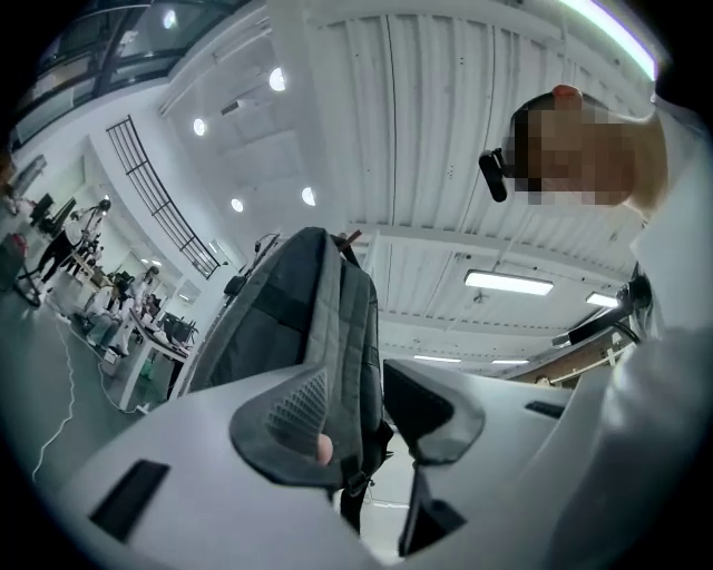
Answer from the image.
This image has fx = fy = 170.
Operator: What's the camera depth reading for the spot at pixel (331,164)?
Robot: The depth of the spot at pixel (331,164) is 1.16 m.
Operator: When you look at this photo, can you tell me which of the two, the spot at pixel (404,203) or the spot at pixel (399,295), is positioned farther away from the camera that took it?
Robot: In terms of distance to the camera, between the spot at pixel (404,203) and the spot at pixel (399,295) the larger belongs to the spot at pixel (399,295).
Operator: Please tell me the depth of the spot at pixel (381,265) as seen from the camera.
Robot: The distance from the camera to the spot at pixel (381,265) is 2.26 m.
Operator: Is it the spot at pixel (350,226) or the spot at pixel (202,283) that's closer to the camera?
Robot: Of the spot at pixel (350,226) and the spot at pixel (202,283), the lower depth value goes to the spot at pixel (350,226).
Operator: Can you tell how far the spot at pixel (354,129) is from the camera?
Robot: The spot at pixel (354,129) has a depth from the camera of 1.05 m.
Operator: Report the point-to-point distance between the spot at pixel (331,164) and the spot at pixel (399,295).
Robot: The distance separating the spot at pixel (331,164) and the spot at pixel (399,295) is roughly 2.12 m.
Operator: Judging from the image, how far is the spot at pixel (350,226) from the spot at pixel (404,203)?
Robot: The 3D distance between the spot at pixel (350,226) and the spot at pixel (404,203) comes to 0.62 m.
